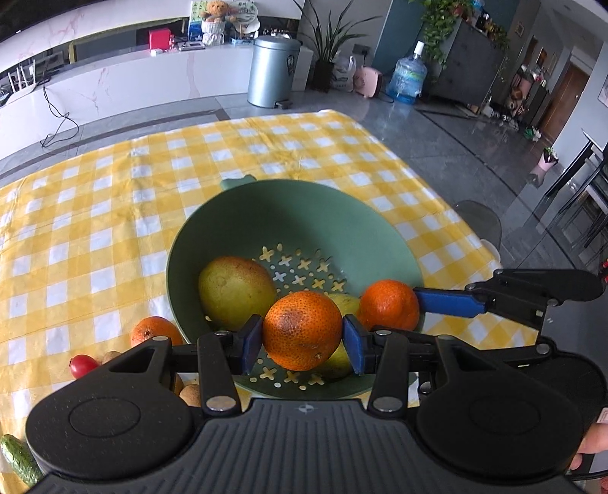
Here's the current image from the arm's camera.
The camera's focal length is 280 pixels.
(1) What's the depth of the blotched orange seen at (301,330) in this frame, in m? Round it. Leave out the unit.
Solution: 0.13
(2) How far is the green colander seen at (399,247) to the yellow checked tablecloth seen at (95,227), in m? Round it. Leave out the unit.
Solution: 0.34
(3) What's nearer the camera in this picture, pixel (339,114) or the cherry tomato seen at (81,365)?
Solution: cherry tomato seen at (81,365)
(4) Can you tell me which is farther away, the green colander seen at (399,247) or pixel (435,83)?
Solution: pixel (435,83)
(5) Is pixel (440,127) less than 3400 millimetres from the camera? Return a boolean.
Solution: true
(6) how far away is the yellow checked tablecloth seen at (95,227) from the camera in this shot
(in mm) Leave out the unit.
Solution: 273
